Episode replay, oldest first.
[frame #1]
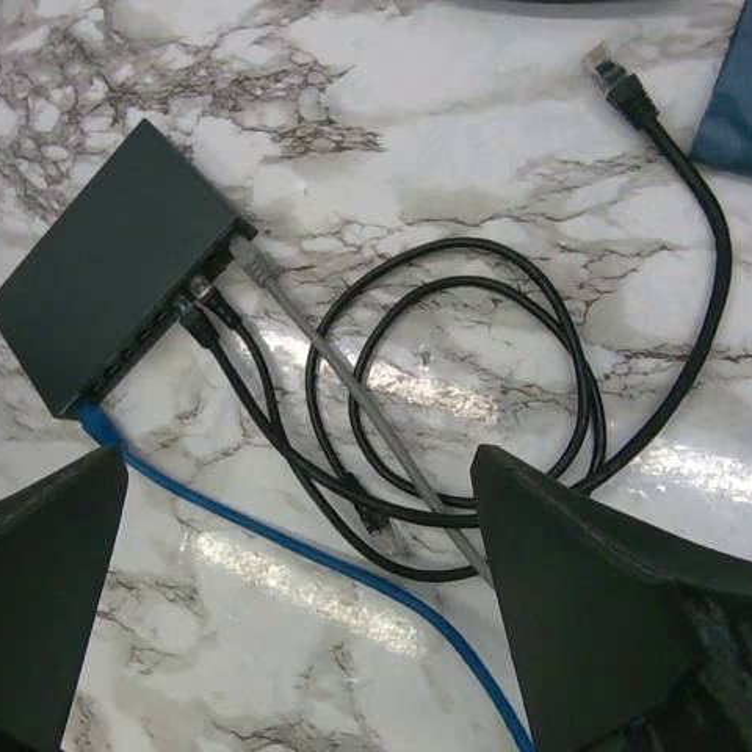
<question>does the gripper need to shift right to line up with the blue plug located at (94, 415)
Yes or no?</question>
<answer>no</answer>
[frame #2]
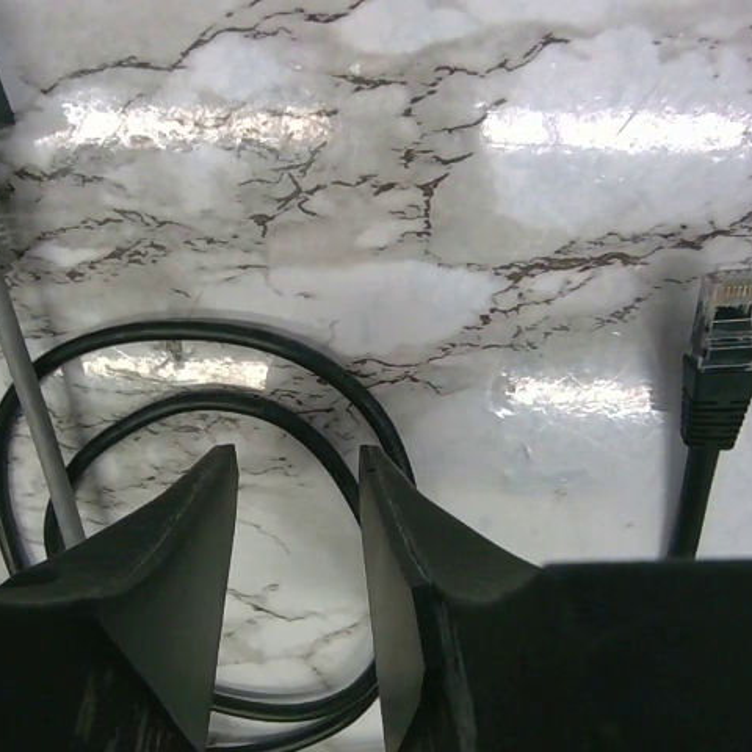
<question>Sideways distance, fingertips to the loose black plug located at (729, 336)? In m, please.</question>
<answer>right: 0.094 meters</answer>
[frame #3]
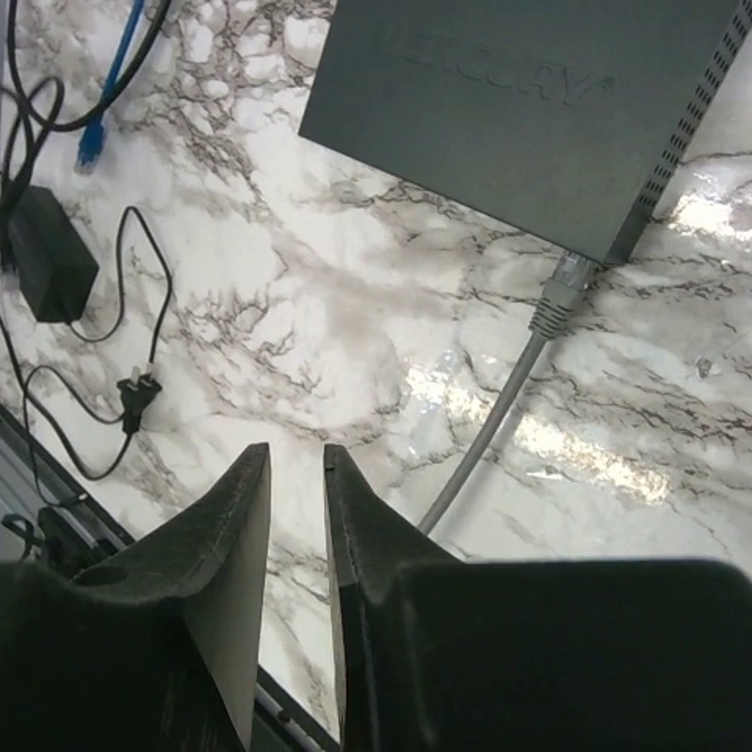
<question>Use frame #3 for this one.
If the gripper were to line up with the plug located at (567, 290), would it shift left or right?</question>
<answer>right</answer>
